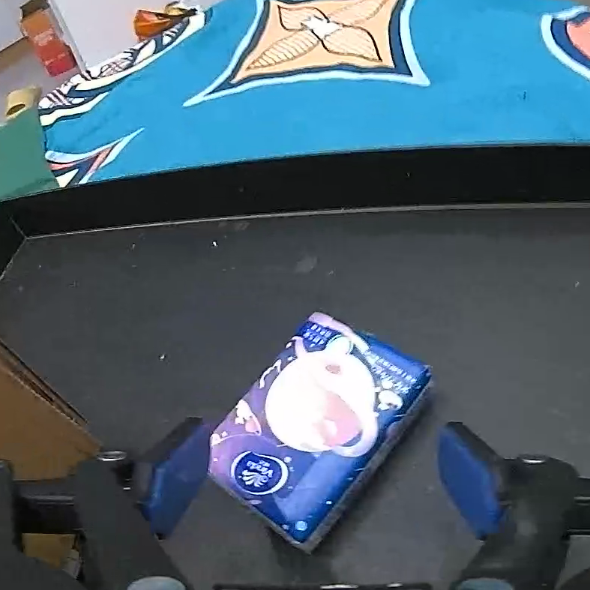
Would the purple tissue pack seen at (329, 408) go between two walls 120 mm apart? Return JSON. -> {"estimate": true}
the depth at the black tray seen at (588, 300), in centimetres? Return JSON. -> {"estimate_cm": 19.9}
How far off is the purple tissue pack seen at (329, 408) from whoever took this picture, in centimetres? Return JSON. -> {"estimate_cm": 17.9}
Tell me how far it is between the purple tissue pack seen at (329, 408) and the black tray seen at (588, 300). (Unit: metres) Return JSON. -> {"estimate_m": 0.108}
